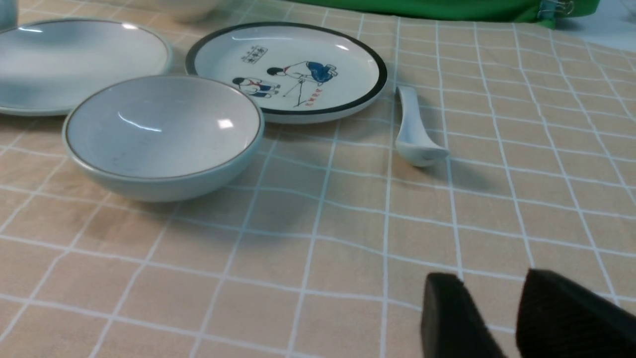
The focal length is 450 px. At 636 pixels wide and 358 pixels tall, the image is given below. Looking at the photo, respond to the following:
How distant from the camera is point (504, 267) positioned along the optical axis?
29.5 centimetres

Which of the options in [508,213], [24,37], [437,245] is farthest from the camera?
[24,37]

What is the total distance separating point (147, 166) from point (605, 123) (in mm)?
424

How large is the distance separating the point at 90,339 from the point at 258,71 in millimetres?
296

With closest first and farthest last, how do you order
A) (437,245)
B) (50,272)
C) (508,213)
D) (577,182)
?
(50,272), (437,245), (508,213), (577,182)

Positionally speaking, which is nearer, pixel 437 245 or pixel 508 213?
pixel 437 245

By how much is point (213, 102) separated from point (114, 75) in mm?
134

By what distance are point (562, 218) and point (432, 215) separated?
0.326ft

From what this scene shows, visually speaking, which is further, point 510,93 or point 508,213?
point 510,93

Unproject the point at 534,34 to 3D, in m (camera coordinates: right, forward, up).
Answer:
(0.272, 0.594, 0.201)

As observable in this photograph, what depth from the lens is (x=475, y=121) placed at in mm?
427

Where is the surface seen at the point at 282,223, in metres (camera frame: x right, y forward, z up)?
(-0.030, 0.305, -0.024)

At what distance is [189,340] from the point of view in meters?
0.24

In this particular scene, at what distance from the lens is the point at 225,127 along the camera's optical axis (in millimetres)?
343

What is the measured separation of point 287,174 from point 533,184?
197mm

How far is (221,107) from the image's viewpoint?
0.35m

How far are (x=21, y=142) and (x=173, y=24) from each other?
0.24 meters

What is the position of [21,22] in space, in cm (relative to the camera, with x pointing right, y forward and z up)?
(-33.8, 49.6, 18.2)

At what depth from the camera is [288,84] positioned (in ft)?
1.44

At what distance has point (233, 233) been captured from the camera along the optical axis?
293mm

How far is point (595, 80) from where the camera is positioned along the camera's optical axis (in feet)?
1.69

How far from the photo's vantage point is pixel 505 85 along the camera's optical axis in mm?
486

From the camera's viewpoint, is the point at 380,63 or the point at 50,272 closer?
the point at 50,272
